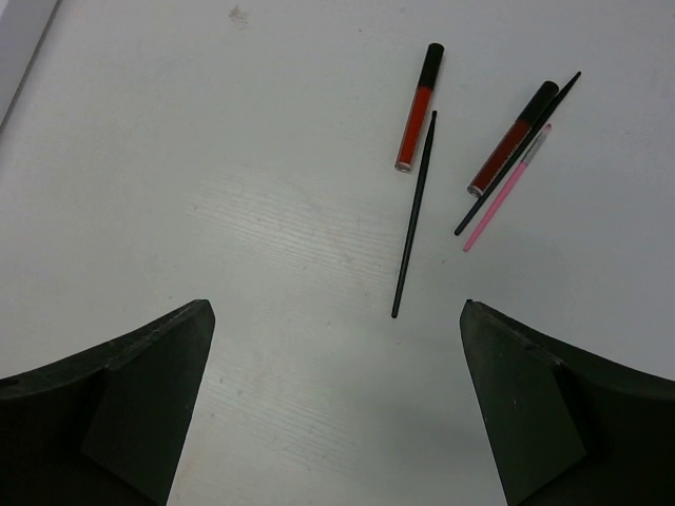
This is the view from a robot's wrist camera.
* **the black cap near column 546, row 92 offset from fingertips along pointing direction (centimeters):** 21.3
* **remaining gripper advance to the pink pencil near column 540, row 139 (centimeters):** 19.0
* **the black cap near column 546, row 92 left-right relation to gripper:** right
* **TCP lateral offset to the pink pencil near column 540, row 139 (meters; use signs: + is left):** -0.156
